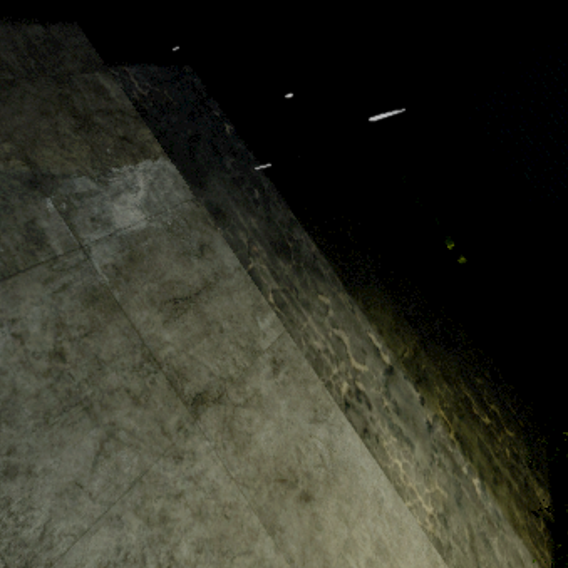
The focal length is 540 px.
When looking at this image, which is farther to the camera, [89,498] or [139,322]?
[139,322]

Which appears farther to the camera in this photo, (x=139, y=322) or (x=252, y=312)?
(x=252, y=312)

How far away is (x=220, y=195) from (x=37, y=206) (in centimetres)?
259

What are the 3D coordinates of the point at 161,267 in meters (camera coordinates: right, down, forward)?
(-0.85, -0.12, 3.57)

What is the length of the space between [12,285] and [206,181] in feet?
9.62

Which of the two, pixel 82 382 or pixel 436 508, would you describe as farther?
pixel 436 508

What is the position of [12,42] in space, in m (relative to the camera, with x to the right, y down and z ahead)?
(-1.92, -1.70, 3.41)

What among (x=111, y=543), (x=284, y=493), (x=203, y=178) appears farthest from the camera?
(x=203, y=178)

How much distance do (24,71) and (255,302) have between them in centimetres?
236

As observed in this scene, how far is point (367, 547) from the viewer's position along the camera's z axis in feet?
12.7

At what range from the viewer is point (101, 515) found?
8.48 ft

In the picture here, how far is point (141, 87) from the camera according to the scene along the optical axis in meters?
5.24

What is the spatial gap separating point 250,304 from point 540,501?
230 inches

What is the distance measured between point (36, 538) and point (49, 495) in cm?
18

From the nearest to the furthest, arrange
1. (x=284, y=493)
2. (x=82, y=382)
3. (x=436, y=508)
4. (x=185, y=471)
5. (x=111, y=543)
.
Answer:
(x=111, y=543)
(x=82, y=382)
(x=185, y=471)
(x=284, y=493)
(x=436, y=508)

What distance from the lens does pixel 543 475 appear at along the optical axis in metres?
8.49

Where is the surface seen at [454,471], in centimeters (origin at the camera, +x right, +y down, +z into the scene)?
(181, 202, 644)

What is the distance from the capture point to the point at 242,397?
3605mm

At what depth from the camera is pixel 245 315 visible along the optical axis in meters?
3.99

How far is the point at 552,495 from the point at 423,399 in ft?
10.00

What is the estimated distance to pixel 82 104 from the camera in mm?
3670

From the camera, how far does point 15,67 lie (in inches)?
131

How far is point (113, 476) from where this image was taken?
2.71 metres
